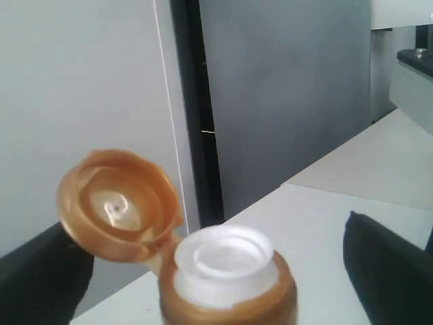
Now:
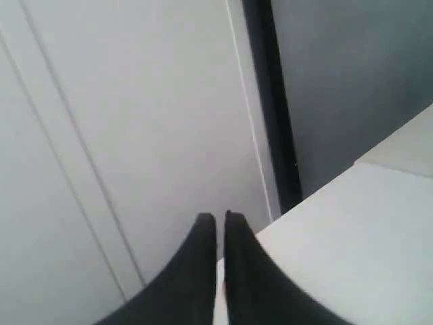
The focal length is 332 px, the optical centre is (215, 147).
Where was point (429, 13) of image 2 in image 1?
[340, 71]
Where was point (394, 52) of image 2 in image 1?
[312, 100]
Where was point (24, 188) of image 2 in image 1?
out of view
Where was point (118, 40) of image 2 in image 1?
[23, 32]
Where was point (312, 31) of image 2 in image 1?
[239, 65]
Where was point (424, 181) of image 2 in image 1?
[349, 197]
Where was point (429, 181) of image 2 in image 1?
[354, 197]
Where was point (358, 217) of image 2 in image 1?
[286, 232]
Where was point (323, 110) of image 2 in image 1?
[249, 145]
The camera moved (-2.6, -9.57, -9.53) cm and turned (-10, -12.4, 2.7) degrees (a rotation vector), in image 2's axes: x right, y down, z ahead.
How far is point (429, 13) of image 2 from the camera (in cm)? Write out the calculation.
In image 1: (340, 71)
Lens distortion: small
Corrected for the turn = (340, 71) rotated by (10, 12.4, -2.7) degrees = (437, -16)
Disparity in y = -16 - 13 = -29 px
Pixels from centre = -16 - 147 = -163 px
Depth = (focal length × move down - pixels from centre × move ahead) / disparity = (332 × (-9.57) - (-163) × (-9.53)) / (-29) = (-3177.24 - 1553.39) / (-29) = -4730.63 / (-29) = 163.1 cm
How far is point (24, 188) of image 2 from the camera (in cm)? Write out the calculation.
In image 1: out of view, so can't triangulate
Depth by eye ≈ 81.2 cm
